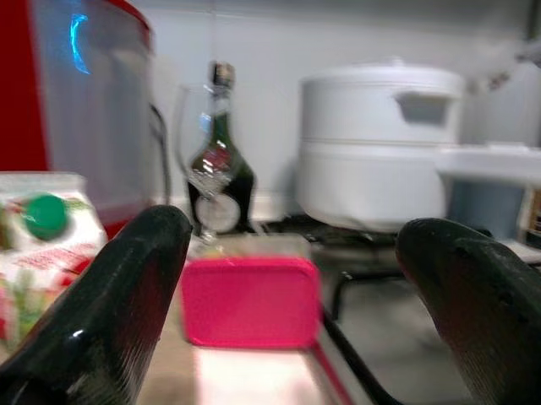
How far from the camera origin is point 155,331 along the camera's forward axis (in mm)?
75

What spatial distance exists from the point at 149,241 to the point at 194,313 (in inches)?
6.79

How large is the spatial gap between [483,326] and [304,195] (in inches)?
14.50

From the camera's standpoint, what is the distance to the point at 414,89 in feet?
1.132

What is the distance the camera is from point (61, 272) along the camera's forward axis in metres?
0.236

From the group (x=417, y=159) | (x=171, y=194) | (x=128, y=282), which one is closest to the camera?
(x=128, y=282)

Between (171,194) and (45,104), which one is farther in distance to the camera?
(171,194)

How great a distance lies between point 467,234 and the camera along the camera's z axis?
0.078 metres

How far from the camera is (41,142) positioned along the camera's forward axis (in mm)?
309

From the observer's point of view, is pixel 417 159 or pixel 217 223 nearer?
pixel 417 159

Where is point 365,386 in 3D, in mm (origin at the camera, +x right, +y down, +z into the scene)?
(54, 103, 187)

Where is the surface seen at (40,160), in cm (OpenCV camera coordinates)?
(-20.7, -3.5, 31.1)

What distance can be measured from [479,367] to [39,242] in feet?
0.839

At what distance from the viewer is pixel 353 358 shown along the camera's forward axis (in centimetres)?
20.8

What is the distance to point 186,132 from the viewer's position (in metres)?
0.551

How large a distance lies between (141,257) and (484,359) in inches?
2.81

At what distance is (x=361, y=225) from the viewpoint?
0.381 m

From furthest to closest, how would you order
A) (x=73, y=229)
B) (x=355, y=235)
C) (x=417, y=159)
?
(x=355, y=235), (x=417, y=159), (x=73, y=229)

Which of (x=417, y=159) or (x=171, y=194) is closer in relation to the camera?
(x=417, y=159)

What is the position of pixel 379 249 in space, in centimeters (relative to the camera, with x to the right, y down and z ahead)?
(13.5, 6.1, 41.2)

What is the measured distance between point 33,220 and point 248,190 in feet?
0.942

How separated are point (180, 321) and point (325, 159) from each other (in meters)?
0.233

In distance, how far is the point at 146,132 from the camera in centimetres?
41.2
